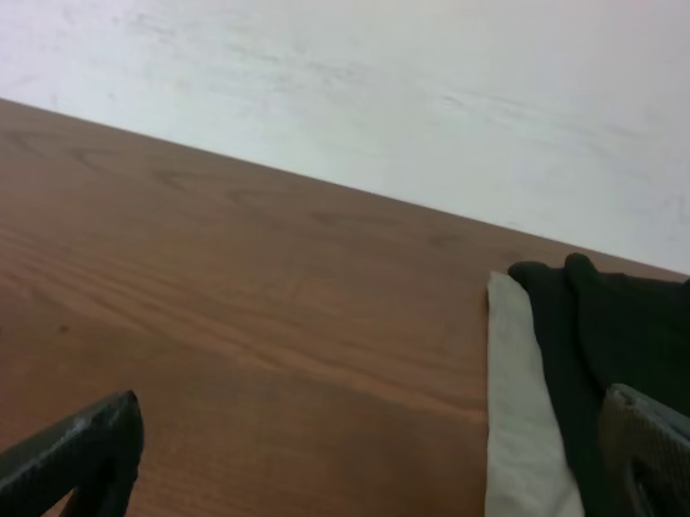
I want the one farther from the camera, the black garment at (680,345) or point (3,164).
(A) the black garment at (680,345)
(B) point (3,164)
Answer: (B) point (3,164)
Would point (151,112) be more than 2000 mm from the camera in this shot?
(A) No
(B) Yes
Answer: (A) No
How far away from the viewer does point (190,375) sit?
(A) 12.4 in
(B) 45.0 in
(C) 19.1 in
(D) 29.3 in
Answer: (A) 12.4 in
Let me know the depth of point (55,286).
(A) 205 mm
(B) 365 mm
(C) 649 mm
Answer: (B) 365 mm
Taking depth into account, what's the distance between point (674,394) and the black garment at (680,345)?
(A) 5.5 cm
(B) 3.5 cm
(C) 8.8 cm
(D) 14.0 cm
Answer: (C) 8.8 cm
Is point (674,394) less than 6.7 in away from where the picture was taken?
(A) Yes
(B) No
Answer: (B) No
